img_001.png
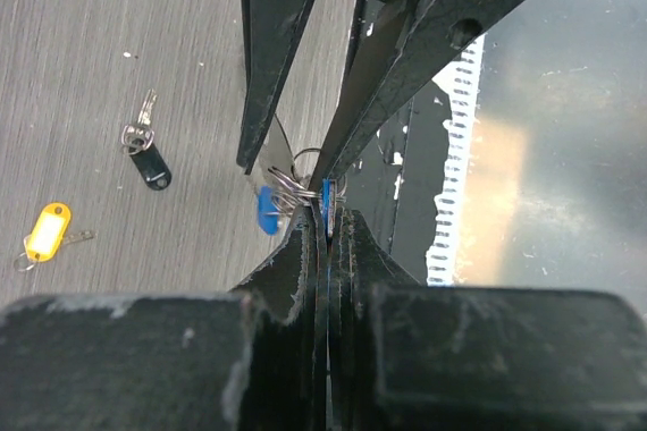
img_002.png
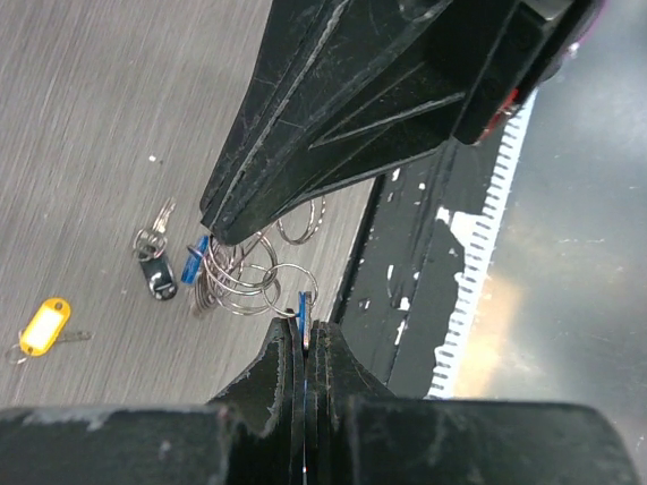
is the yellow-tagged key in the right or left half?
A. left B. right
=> A. left
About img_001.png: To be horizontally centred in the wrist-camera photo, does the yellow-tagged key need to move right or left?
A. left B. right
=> B. right
